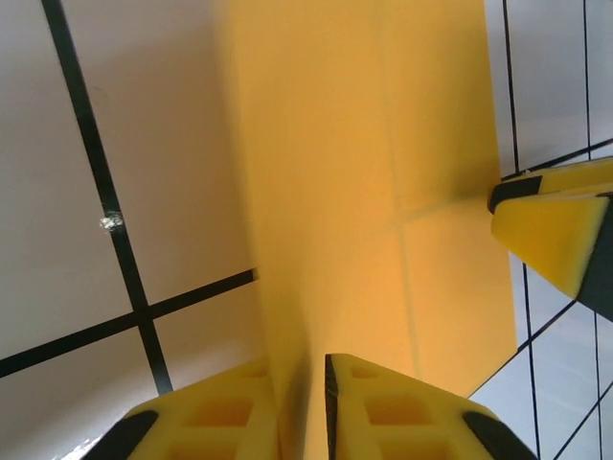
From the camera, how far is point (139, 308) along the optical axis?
10.0 centimetres

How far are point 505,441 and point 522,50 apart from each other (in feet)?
0.703

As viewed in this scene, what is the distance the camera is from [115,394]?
98 millimetres

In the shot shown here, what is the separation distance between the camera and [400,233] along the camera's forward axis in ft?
0.504

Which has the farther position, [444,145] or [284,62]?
[444,145]

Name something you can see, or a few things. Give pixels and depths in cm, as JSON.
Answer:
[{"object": "paper", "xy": [383, 144], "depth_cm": 14.5}]

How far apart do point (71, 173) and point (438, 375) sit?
0.551 feet

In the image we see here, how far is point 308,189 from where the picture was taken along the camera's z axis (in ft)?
0.413

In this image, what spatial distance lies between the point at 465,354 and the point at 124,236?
0.548 ft

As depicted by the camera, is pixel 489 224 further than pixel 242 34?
Yes

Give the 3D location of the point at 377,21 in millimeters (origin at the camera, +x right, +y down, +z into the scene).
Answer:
(27, -79, 141)

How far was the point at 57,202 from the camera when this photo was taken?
0.088 m

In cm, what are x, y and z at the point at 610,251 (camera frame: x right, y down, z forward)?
(9.6, 0.6, 11.7)

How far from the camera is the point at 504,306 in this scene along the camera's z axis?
207 mm

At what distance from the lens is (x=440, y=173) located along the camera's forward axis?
6.57 inches

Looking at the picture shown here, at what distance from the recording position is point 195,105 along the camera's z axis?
105 mm

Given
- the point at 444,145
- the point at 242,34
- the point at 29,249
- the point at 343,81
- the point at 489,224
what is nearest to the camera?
the point at 29,249

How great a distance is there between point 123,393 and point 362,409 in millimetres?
68
